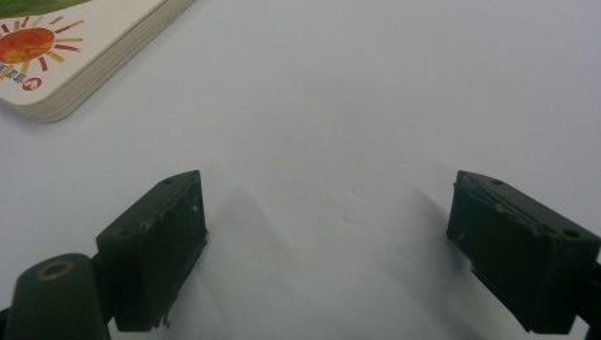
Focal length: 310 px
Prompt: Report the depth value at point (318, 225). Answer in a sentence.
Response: It's 4.1 in away.

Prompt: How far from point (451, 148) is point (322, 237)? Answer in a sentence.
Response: The distance is about 2.5 in.

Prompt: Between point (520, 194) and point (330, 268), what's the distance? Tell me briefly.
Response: Somewhere around 2.2 in.

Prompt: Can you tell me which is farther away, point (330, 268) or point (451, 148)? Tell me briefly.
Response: Point (451, 148).

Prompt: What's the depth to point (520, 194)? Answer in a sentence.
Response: That's 2.9 in.

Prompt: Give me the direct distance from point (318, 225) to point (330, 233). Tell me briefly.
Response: roughly 0.2 in

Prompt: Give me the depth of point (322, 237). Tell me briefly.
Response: Estimated at 4.0 in.

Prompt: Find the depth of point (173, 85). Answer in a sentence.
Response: Its depth is about 5.2 in.

